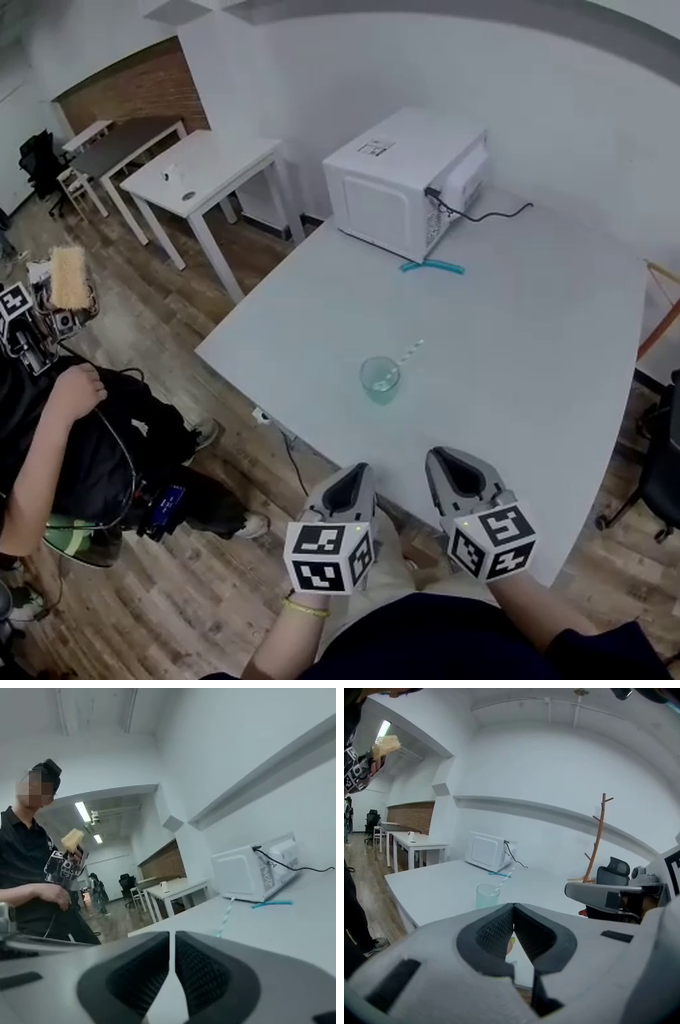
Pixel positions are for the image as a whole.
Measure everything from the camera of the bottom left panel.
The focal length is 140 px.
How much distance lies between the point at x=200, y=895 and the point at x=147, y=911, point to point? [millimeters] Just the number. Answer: 2082
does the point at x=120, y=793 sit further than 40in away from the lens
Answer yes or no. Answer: Yes
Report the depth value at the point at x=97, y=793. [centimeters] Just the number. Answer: 164.3
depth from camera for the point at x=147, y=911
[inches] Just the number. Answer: 137.4
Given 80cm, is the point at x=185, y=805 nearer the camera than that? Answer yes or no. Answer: No
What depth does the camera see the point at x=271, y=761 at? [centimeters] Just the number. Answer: 72.3
